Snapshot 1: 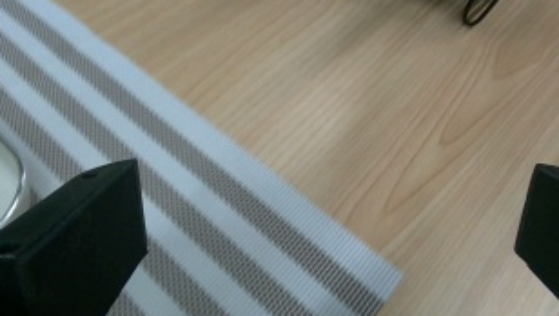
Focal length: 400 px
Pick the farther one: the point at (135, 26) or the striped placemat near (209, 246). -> Farther: the point at (135, 26)
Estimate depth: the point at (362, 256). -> 16.9cm or so.
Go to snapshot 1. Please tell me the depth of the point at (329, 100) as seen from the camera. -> Around 21.4cm.
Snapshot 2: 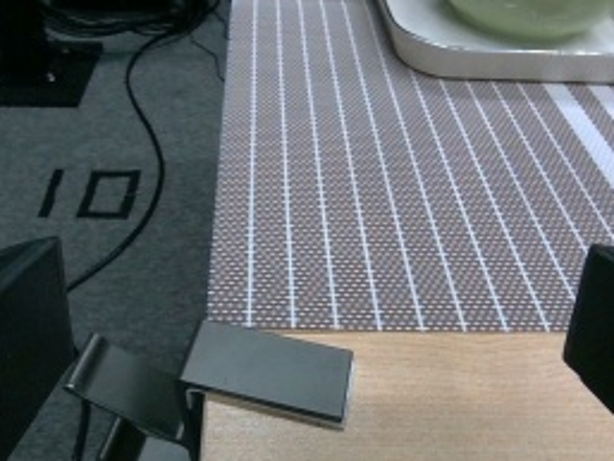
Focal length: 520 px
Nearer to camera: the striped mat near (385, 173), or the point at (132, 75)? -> I'd say the striped mat near (385, 173).
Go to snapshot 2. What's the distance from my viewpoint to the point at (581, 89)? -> Approximately 26.0cm.
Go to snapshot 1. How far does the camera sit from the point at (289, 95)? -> About 21.7cm.
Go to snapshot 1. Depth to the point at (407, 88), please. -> Its depth is about 21.7cm.
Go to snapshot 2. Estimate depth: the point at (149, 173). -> It's 109.5cm away.
